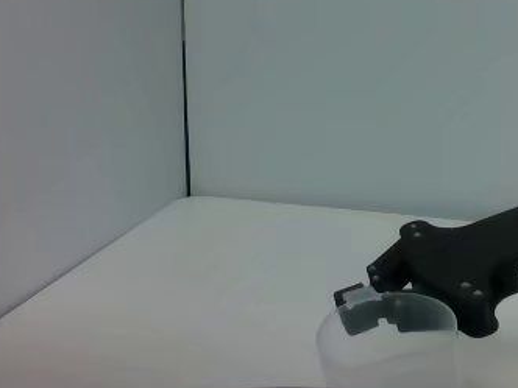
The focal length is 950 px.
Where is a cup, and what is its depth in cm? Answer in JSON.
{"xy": [389, 354], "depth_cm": 49.8}
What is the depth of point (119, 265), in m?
0.787
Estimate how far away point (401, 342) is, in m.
0.499
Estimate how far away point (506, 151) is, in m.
0.865
